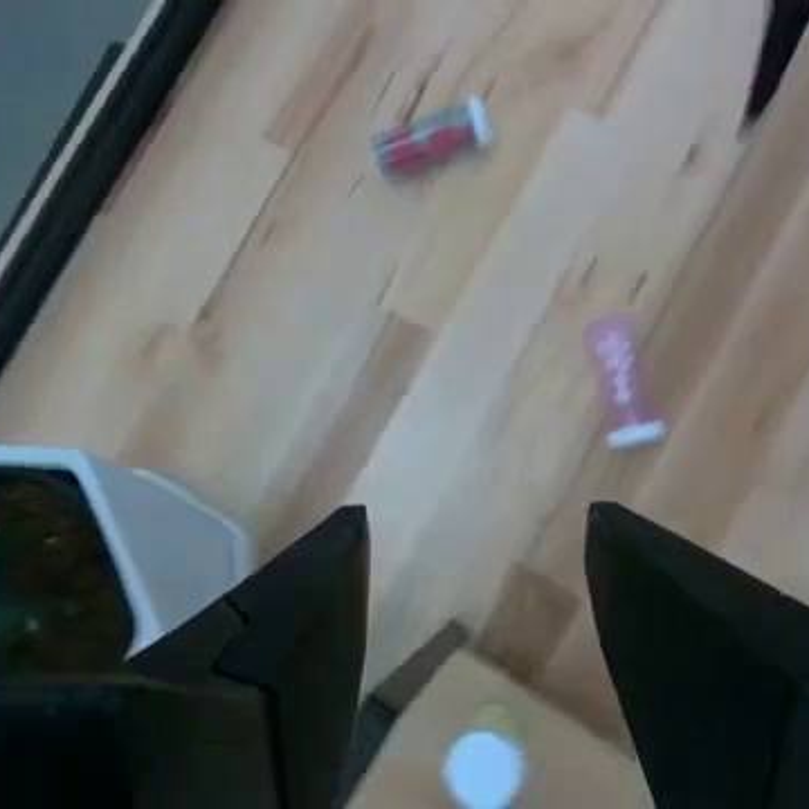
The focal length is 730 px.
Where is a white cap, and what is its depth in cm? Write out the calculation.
Location: (484, 767)
Endpoints: (443, 769), (524, 769)
Size in pixels = 524 - 443 = 81 px
True size ≈ 2.9 cm
Depth = focal length × true size / size in pixels = 730 × 2.9 / 81 = 26.1 cm
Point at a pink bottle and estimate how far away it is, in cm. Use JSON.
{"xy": [634, 425], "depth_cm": 34.9}
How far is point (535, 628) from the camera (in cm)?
36.4
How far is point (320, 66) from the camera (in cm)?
43.4
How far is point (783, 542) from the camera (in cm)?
35.0
